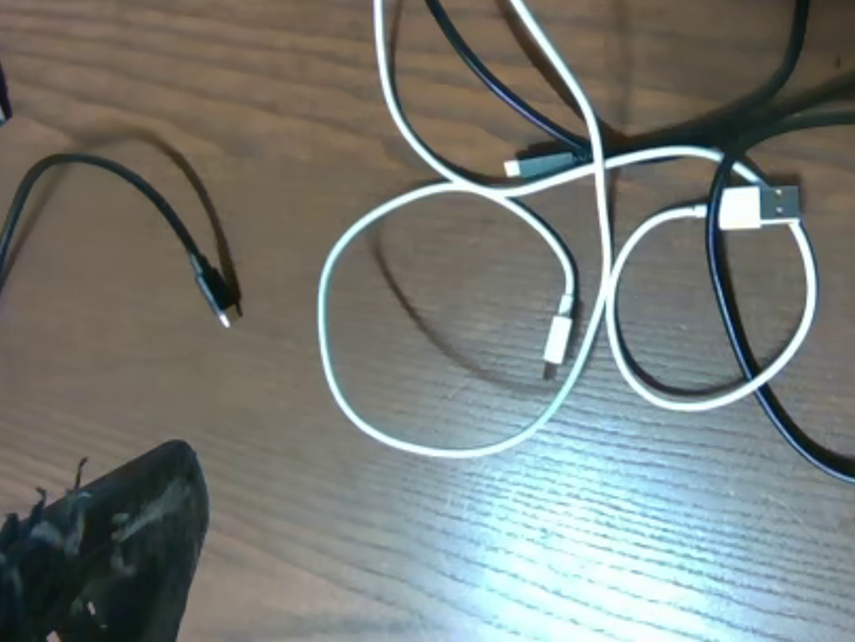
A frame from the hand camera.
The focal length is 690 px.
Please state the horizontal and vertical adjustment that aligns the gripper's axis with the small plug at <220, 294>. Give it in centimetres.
left: 13.7 cm, down: 6.7 cm
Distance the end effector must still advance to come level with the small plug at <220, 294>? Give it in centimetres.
19.3 cm
